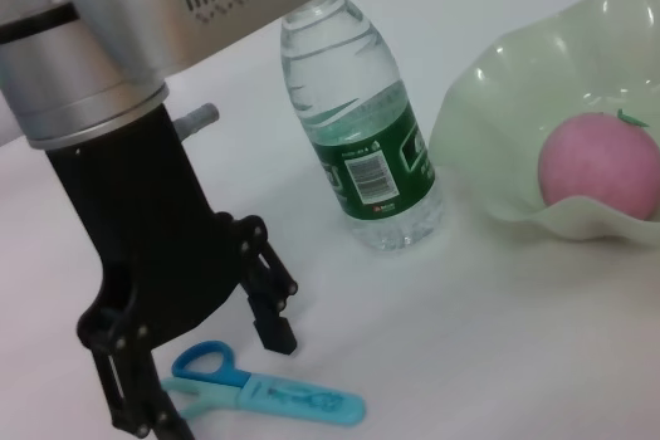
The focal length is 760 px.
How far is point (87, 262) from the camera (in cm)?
53.6
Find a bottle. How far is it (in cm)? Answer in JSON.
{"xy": [345, 87], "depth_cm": 38.5}
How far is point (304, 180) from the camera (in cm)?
53.6
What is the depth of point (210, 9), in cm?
26.2
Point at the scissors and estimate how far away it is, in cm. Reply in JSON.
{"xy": [224, 389], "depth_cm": 38.7}
